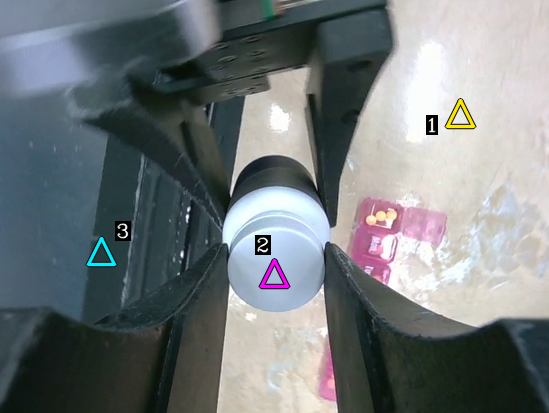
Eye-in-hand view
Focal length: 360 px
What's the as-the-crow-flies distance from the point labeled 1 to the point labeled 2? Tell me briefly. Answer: Straight line: 28.8 centimetres.
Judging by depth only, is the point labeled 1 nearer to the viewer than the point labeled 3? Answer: yes
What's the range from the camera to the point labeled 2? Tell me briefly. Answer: Looks like 13.7 centimetres.
